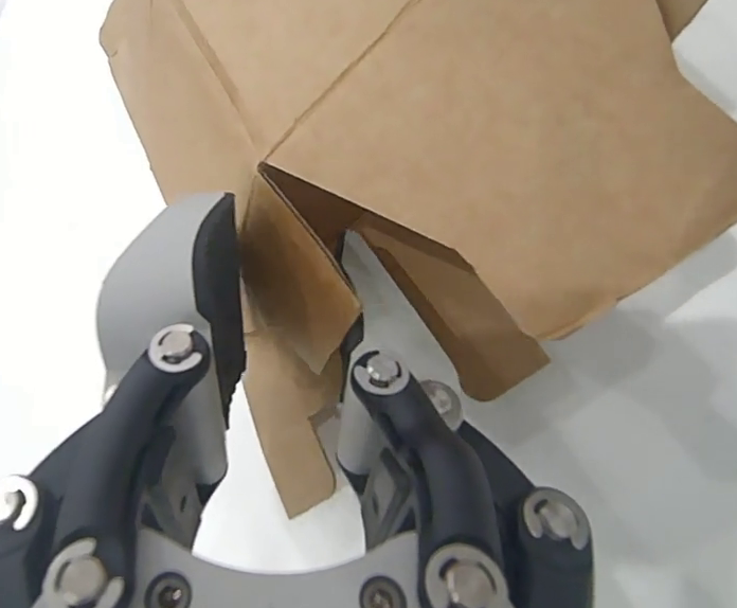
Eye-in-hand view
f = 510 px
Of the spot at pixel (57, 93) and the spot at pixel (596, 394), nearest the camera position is the spot at pixel (596, 394).
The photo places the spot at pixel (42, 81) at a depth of 25.5 centimeters.
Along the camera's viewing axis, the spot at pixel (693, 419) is 11.5 centimeters out.
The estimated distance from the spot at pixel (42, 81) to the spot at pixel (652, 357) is 31.7 centimeters.
